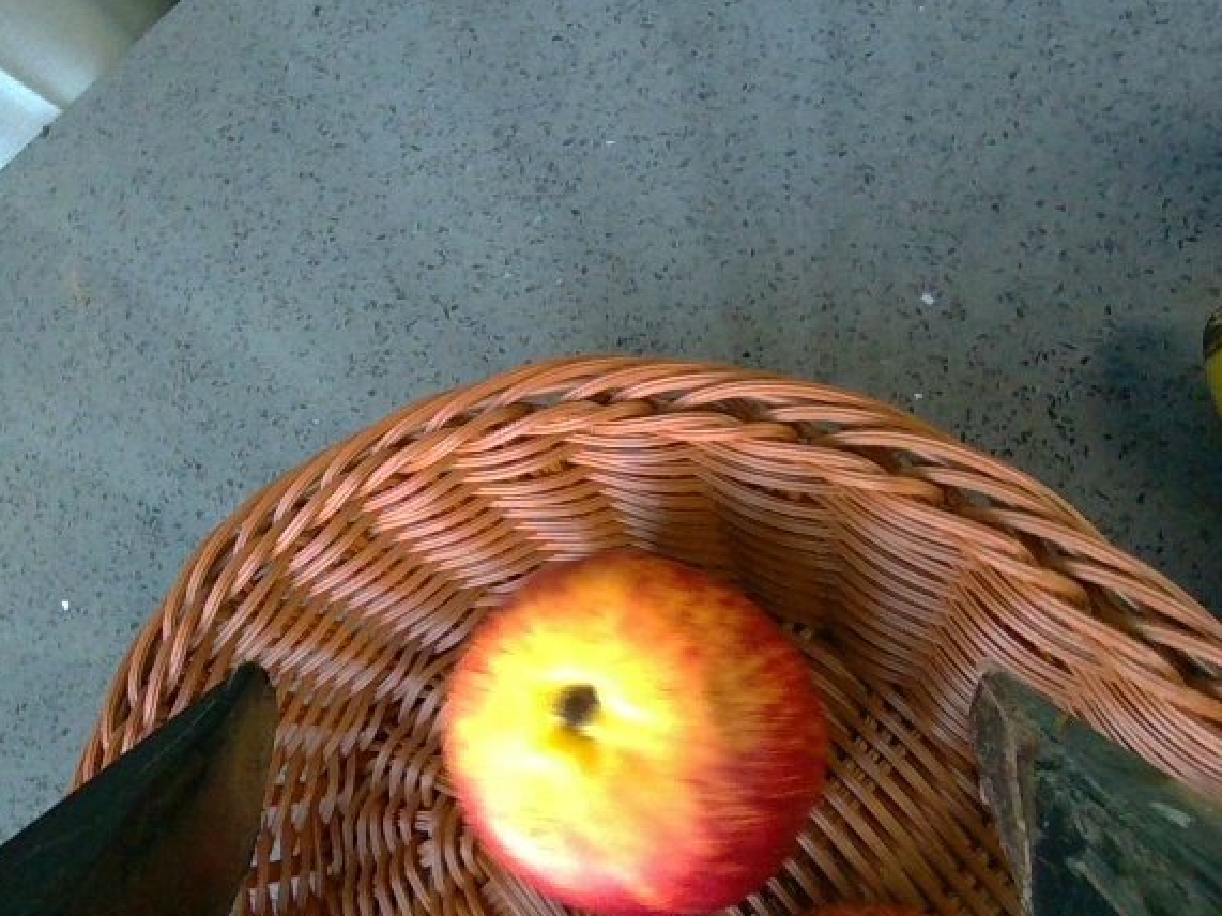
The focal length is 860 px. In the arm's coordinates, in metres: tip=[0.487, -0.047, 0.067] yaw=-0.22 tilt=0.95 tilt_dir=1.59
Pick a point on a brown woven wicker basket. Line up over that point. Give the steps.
Brown woven wicker basket: pixel (914, 561)
Spot straight below the gripper: (671, 743)
Gap right in the picture ≈ 0.044 m
Gap up in the picture ≈ 0.034 m
Picture right, in the arm's axes = (cos(yaw), sin(yaw)) = (cos(-0.22), sin(-0.22)) = (0.976, -0.218)
Picture up, in the arm's axes = (-sin(yaw), cos(yaw)) = (0.218, 0.976)
Move = gap right * picture right + gap up * picture up = 0.044 * (0.976, -0.218) + 0.034 * (0.218, 0.976) = (0.050, 0.024) m
Goal = tip + move = (0.487, -0.047) + (0.050, 0.024) = (0.537, -0.023) m
Distance to move = sqrt(0.050^2 + 0.024^2) = 0.055 m
Already lined up (within 0.02 m)? 0.055 >= 0.02, so no
